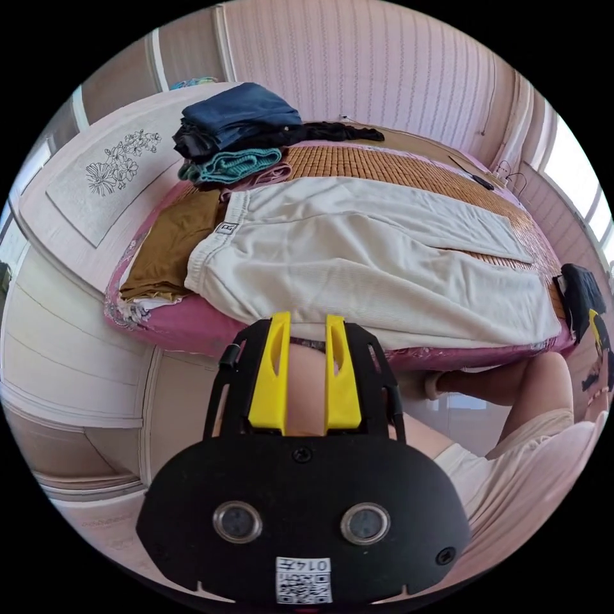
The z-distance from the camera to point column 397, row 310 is 10 inches.
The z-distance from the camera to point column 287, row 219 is 13 inches.
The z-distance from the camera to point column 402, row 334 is 10 inches.
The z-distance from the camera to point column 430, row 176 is 21 inches.
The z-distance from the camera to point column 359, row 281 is 10 inches.
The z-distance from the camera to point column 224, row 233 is 13 inches.
